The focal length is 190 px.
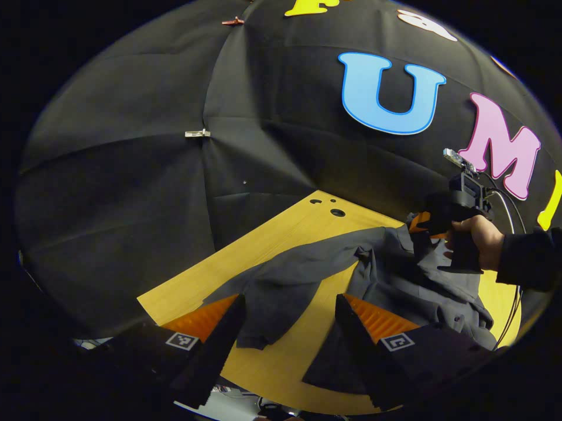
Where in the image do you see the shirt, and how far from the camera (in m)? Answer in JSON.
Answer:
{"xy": [415, 280], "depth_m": 0.335}

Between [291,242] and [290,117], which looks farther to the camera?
[290,117]

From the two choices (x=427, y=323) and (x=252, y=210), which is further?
(x=252, y=210)

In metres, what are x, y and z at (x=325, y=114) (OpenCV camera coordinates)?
(0.143, -0.371, 0.544)

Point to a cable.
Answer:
(514,304)

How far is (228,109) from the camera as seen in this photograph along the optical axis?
0.606 m

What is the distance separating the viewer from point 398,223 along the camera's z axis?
24.20 inches

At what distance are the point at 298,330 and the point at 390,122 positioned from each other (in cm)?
62.7

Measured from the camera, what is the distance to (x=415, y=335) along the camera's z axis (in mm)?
57

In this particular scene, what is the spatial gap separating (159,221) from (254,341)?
592 millimetres

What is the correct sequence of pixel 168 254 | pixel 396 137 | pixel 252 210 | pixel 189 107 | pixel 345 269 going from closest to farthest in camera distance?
pixel 345 269
pixel 396 137
pixel 189 107
pixel 168 254
pixel 252 210

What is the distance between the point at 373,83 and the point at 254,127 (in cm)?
48.3

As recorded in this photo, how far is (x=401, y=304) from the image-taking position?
274mm

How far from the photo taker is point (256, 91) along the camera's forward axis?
60.1cm

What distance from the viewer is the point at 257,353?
0.195m

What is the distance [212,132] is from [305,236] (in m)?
0.545

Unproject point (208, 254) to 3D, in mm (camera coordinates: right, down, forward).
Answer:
(-320, 217, 761)

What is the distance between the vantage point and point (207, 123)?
0.597 metres

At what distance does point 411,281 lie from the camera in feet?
1.098
